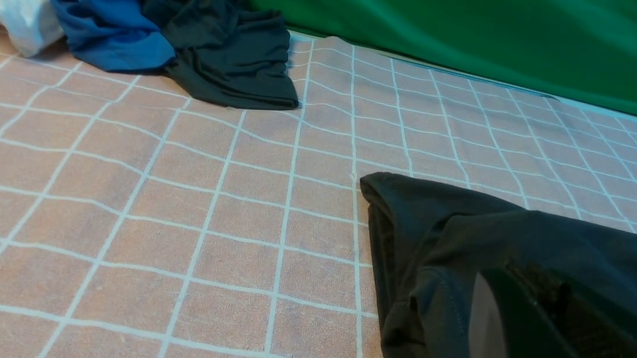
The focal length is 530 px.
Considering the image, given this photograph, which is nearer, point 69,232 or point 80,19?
point 69,232

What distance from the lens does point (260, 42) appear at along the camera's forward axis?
0.56m

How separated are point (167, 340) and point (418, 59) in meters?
0.51

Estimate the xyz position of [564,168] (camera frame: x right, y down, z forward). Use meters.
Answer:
(0.238, -0.010, 0.512)

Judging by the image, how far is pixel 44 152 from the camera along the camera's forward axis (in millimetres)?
348

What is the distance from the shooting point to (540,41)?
646mm

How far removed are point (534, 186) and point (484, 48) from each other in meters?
0.25

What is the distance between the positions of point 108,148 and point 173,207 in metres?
0.07

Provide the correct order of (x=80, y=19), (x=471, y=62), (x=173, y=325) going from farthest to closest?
(x=471, y=62) > (x=80, y=19) > (x=173, y=325)

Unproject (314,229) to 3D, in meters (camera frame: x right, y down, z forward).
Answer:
(-0.003, 0.033, 0.349)

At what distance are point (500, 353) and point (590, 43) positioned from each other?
0.65 m

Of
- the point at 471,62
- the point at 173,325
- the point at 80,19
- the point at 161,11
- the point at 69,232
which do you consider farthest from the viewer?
the point at 471,62

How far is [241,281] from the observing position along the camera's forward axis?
0.30 meters

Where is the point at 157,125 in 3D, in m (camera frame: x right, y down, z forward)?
(-0.123, -0.041, 0.404)

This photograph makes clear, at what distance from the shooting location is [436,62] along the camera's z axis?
2.180ft

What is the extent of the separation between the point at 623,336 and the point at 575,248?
23.9 cm

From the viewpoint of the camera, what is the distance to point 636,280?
31.3cm

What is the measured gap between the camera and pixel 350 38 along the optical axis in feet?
2.15

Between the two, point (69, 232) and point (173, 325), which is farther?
point (69, 232)

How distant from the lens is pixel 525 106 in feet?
2.04

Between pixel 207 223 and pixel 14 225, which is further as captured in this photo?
pixel 207 223

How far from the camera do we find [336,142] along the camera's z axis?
1.480 ft

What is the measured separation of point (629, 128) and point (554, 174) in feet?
0.74
